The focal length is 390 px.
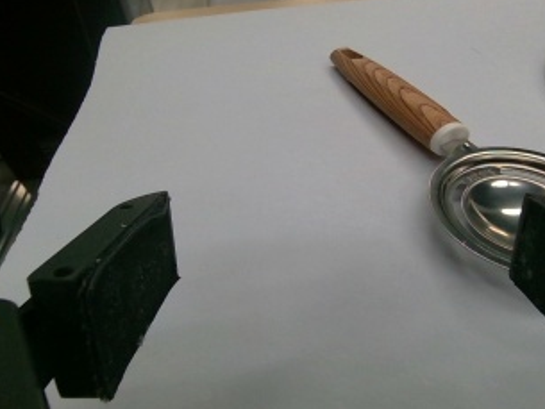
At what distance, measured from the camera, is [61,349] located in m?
0.069

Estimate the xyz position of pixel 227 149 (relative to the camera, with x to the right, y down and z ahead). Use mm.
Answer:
(-24, -30, 211)

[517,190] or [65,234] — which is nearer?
[517,190]

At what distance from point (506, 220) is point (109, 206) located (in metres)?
0.172

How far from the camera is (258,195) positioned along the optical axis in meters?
0.183

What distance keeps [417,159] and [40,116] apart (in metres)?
1.305

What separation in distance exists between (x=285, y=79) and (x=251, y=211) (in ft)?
0.404

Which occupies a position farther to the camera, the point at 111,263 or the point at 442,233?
the point at 442,233

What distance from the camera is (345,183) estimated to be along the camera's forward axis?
0.183 meters

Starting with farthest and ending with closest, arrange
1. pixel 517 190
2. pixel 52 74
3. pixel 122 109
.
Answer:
pixel 52 74
pixel 122 109
pixel 517 190

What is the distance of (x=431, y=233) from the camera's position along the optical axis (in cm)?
15.6

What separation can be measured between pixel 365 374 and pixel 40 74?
4.328 feet

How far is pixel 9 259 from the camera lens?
16.9 cm

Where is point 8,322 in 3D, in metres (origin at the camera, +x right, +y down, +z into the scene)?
(-0.040, 0.018, 0.063)

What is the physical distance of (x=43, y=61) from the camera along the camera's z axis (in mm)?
1136

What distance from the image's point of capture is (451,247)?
0.150 m

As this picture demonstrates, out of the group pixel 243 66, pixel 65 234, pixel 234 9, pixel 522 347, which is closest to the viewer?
pixel 522 347

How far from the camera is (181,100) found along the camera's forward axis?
0.828ft

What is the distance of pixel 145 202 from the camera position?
0.308 feet

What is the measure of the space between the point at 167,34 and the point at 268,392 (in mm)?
310

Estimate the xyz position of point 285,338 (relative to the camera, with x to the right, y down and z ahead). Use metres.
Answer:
(0.004, 0.046, 0.132)

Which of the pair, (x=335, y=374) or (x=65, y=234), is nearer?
(x=335, y=374)

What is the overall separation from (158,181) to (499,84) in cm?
21.3
